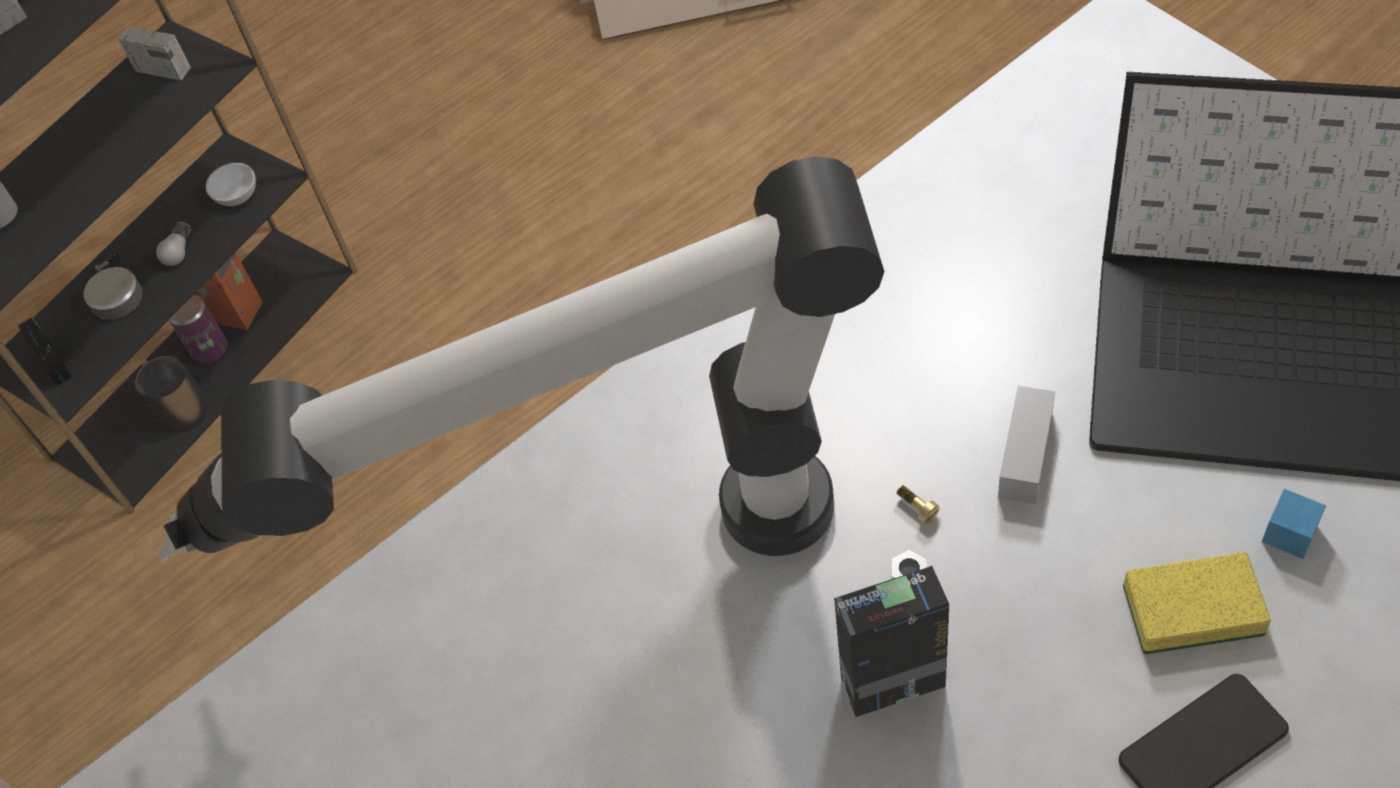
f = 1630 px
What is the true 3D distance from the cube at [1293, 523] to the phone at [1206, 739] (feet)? 0.7 feet.
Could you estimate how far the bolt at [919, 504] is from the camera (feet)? 5.2 feet.
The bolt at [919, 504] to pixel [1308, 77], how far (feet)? 5.8 feet.
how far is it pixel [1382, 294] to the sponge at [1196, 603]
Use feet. 1.4 feet.
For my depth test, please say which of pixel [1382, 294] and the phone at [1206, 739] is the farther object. Pixel [1382, 294].
